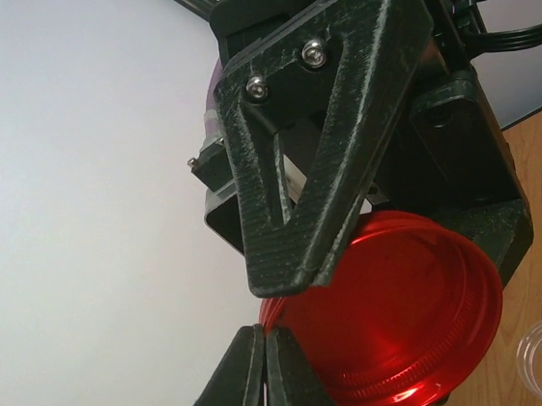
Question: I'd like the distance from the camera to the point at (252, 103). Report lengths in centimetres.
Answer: 11.4 centimetres

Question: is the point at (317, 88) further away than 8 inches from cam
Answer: No

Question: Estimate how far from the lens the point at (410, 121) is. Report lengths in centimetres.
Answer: 12.3 centimetres

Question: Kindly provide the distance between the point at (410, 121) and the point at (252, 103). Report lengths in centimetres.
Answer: 5.1 centimetres

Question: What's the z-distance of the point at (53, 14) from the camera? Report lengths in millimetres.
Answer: 568 millimetres

